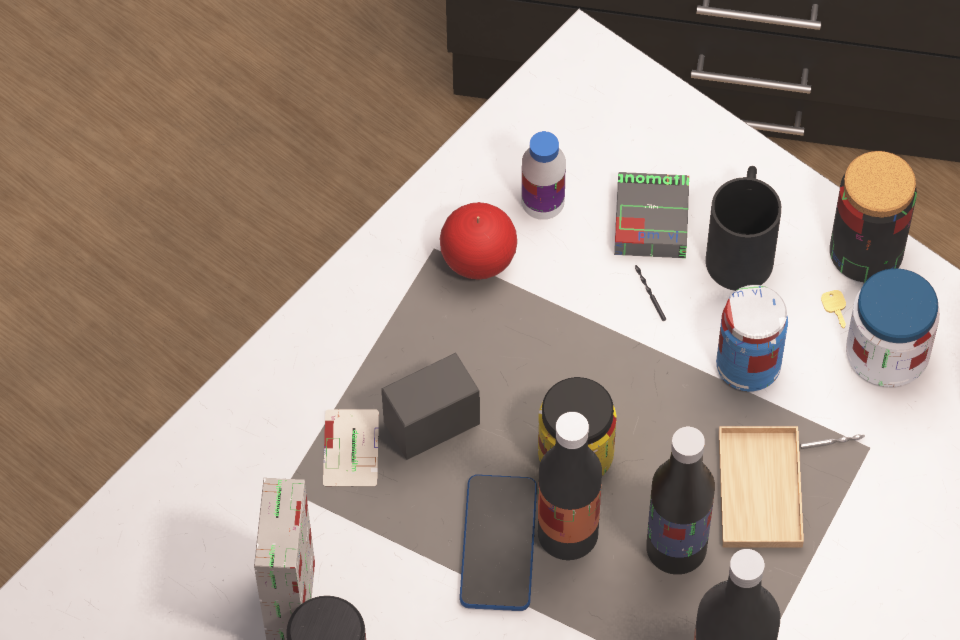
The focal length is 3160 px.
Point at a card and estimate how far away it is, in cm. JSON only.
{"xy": [350, 448], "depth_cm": 317.0}
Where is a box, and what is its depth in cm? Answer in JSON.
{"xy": [652, 215], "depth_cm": 327.0}
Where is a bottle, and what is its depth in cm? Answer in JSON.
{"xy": [543, 177], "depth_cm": 322.9}
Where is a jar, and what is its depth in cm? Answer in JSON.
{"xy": [752, 338], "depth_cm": 310.1}
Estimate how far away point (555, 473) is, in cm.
297.4
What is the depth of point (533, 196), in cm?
326.4
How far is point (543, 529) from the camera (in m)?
3.078
